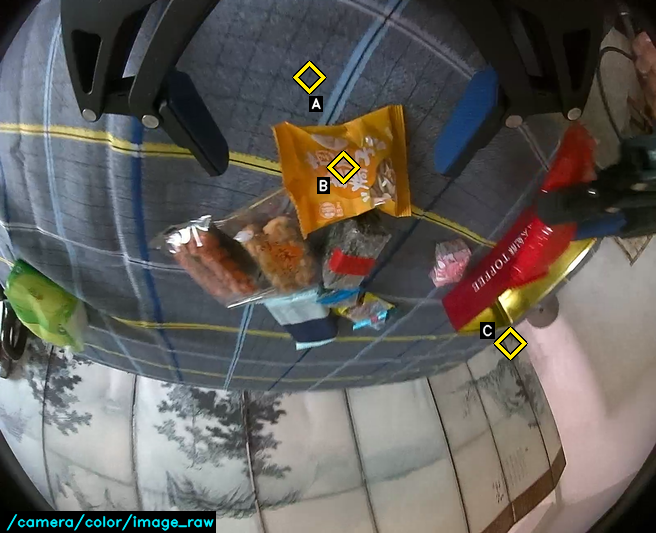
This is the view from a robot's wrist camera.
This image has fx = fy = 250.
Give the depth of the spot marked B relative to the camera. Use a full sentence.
The camera sees the spot marked B at a depth of 13.1 centimetres.

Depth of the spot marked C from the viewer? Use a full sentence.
In camera coordinates, the spot marked C has a depth of 171.8 centimetres.

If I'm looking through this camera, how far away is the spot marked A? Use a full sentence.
The photo places the spot marked A at a depth of 10.9 centimetres.

